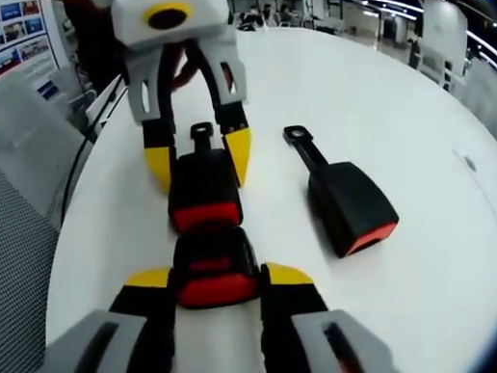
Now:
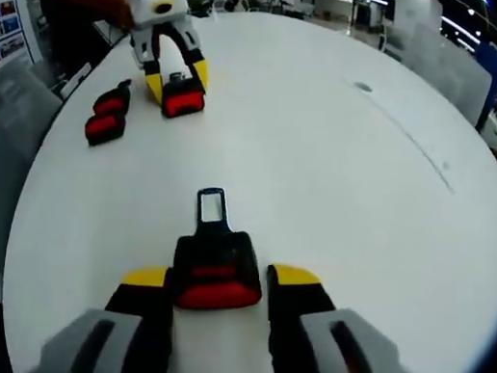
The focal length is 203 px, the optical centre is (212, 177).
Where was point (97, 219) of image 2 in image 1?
out of view
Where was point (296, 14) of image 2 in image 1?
[327, 30]
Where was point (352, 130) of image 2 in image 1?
out of view
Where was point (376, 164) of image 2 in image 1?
out of view
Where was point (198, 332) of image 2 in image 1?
moved
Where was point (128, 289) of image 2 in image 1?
on the gripper
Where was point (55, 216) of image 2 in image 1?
out of view
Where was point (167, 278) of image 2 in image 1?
on the gripper
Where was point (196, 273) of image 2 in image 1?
on the gripper
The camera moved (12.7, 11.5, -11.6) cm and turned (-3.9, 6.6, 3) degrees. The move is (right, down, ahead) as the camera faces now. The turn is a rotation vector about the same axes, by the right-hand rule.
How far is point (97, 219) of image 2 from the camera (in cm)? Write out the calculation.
In image 1: out of view, so can't triangulate
Depth ~ 15.9 cm
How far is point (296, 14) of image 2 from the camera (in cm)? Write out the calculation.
In image 1: (327, 30)
Lens distortion: too large to triangulate
Depth ~ 375.6 cm
